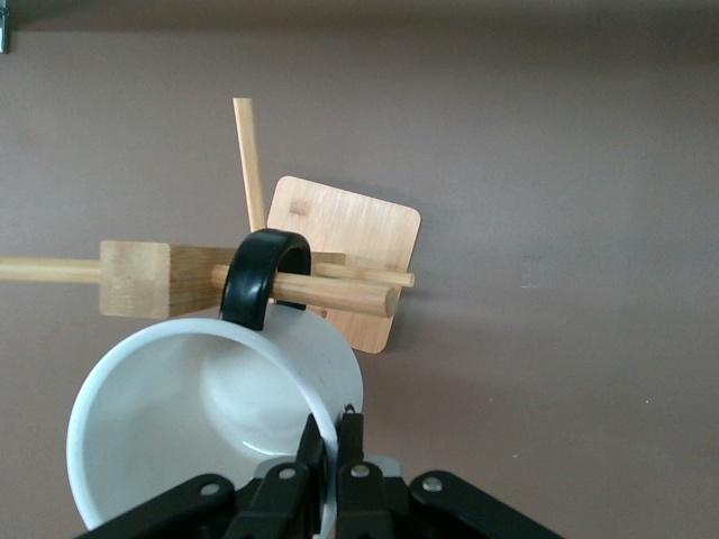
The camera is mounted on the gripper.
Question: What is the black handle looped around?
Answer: A wooden peg of the rack

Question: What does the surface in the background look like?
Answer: A plain, smooth grey-brown surface

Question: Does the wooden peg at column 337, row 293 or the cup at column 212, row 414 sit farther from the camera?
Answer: The cup.

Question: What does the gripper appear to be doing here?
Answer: It seems to be hanging a mug on a wooden rack or taking it off.

